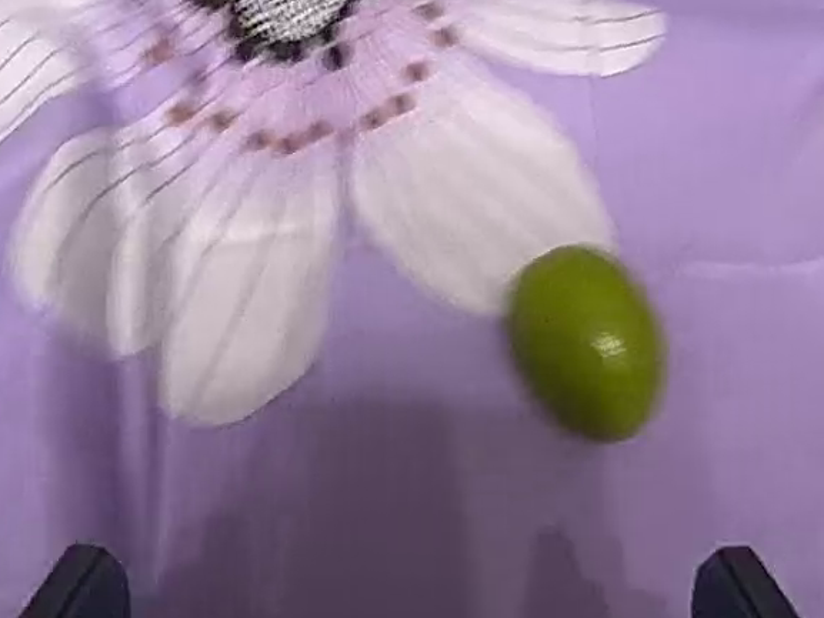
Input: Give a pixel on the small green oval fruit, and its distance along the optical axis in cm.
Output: 584,344, 18.9 cm
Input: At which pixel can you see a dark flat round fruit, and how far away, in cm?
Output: I can't find the dark flat round fruit in this picture.
